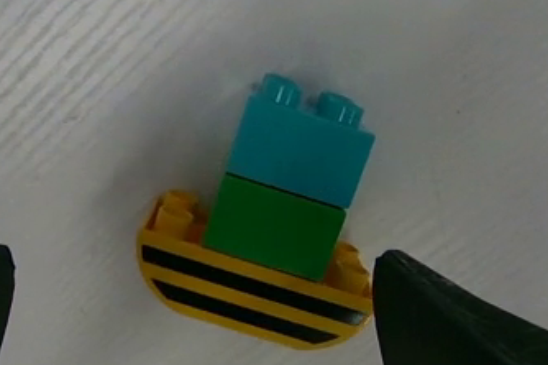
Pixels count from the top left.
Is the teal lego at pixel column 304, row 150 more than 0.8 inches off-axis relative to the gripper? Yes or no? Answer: yes
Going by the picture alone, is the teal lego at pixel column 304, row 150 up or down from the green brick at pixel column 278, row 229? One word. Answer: up
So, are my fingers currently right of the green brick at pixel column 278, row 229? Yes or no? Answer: no
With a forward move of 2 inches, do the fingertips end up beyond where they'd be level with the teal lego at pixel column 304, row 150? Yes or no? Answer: yes
